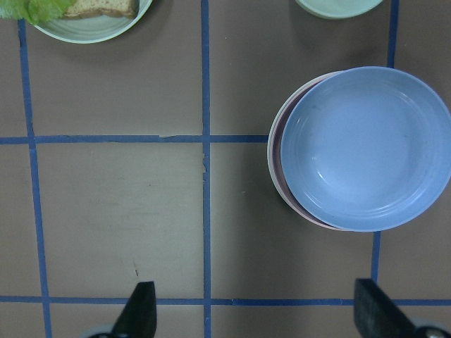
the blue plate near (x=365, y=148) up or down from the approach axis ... up
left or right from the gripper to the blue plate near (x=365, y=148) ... right
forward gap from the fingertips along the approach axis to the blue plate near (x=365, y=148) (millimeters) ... 282
